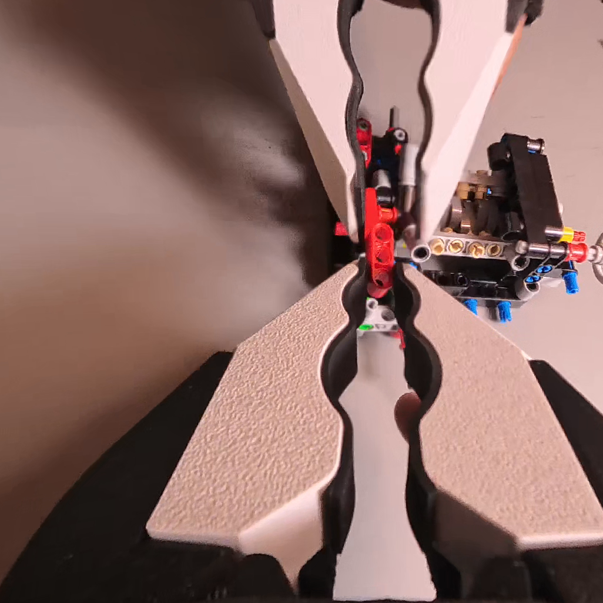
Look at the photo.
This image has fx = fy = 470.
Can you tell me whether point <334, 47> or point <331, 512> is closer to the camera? point <331, 512>
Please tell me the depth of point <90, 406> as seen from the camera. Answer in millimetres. 173 millimeters
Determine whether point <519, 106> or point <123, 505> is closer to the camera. point <123, 505>
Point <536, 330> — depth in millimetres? 194 millimeters
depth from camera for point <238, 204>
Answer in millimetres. 211 millimeters
